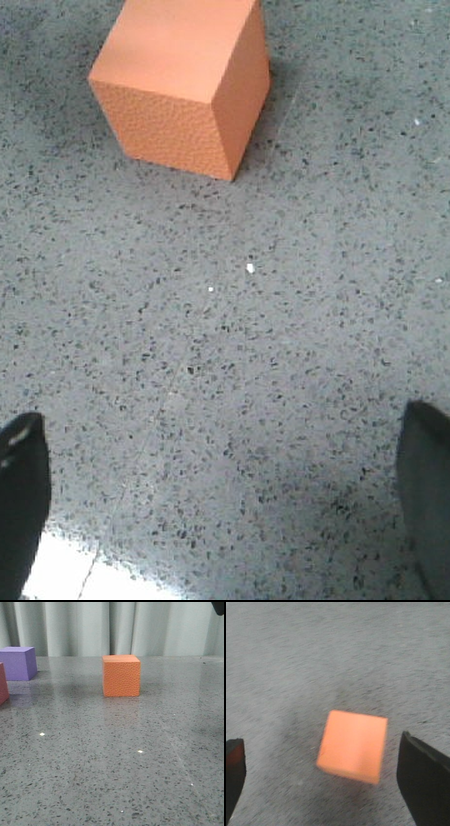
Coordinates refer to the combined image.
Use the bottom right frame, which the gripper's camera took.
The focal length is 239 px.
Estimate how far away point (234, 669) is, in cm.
41.0
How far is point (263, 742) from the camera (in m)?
0.337
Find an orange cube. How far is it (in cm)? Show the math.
Position in the image: (353, 745)
Edge pixels: (321, 741), (383, 751)
Size in the image = √((383 − 321)² + (751 − 741)²) = 63 px
True size ≈ 6.3 cm
Depth = focal length × true size / size in the image = 239 × 6.3 / 63 = 23.9 cm
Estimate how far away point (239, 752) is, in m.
0.099
